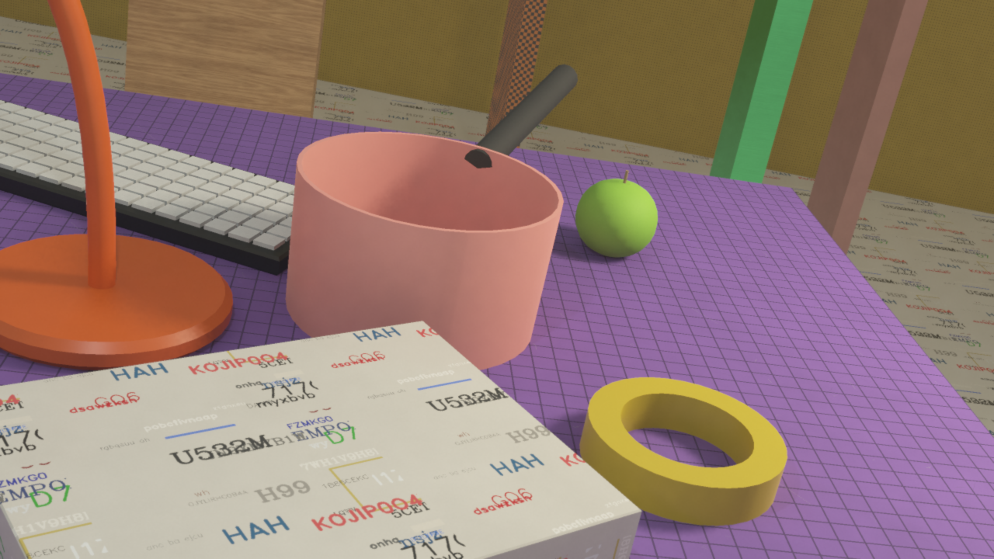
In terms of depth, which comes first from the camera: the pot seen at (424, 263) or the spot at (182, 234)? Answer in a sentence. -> Out of the pot seen at (424, 263) and the spot at (182, 234), closest to the camera is the pot seen at (424, 263).
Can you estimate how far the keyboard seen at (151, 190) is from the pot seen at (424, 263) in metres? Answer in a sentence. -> From the pot seen at (424, 263) to the keyboard seen at (151, 190) it is 0.274 m.
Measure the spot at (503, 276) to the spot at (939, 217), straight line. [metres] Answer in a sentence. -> The direct distance between the spot at (503, 276) and the spot at (939, 217) works out to 3.285 m.
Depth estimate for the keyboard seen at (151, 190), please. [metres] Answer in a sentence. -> The keyboard seen at (151, 190) sits 0.866 m from the camera.
